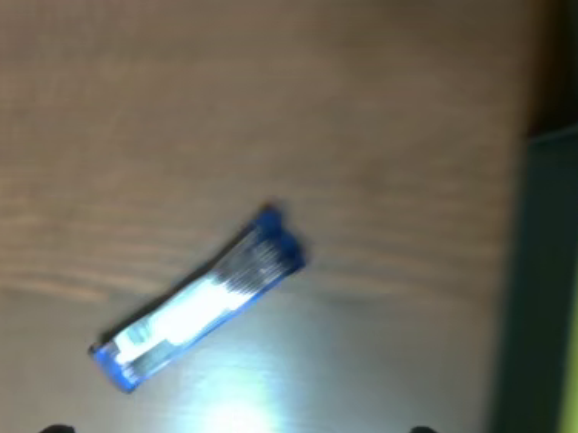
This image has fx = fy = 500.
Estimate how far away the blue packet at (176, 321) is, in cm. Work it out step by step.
Actual size ≈ 13.8 cm
Endpoints: (107, 376), (289, 232)
Apparent size = √((289 - 107)² + (376 - 232)²) = 232 px
Depth = focal length × actual size / apparent size = 500 × 13.8 / 232 = 29.7 cm
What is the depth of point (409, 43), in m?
0.257
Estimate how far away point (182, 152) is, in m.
0.288
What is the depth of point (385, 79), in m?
0.262
